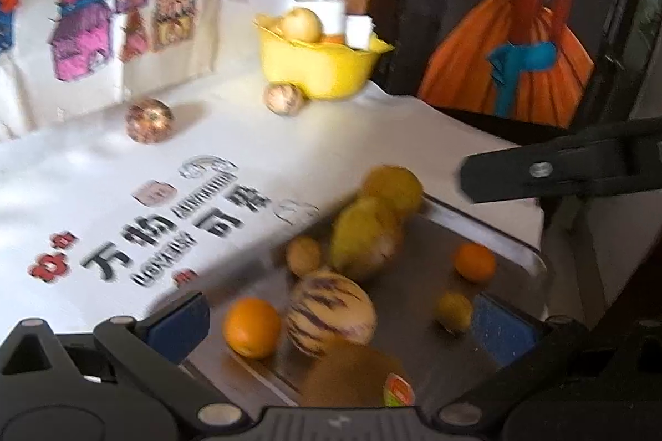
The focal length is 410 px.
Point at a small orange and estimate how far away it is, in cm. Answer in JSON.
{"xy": [475, 261], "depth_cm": 32.2}
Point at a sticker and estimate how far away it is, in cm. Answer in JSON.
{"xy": [397, 390], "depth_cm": 17.8}
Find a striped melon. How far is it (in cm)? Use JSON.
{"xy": [330, 313], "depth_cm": 21.8}
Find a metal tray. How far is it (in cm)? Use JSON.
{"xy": [513, 237], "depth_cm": 37.4}
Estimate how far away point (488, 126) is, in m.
1.114
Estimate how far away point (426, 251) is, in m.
0.360
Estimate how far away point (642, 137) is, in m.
0.102
